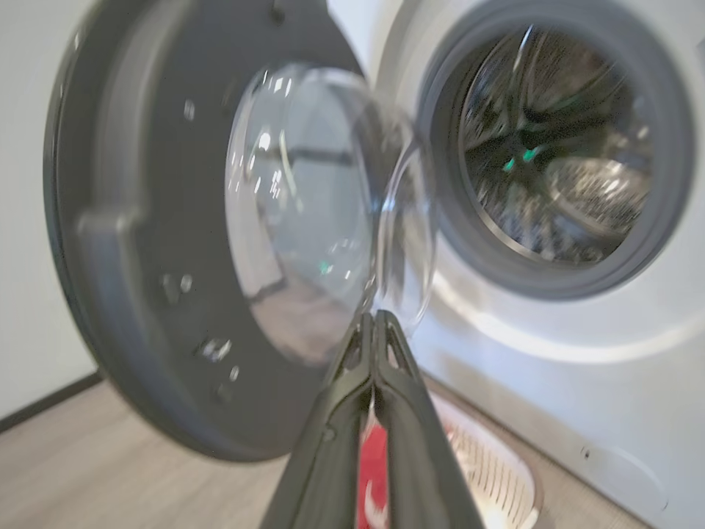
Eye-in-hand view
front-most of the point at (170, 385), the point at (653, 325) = the point at (170, 385)
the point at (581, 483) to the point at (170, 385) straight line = 632 millimetres
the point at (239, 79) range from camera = 247 millimetres
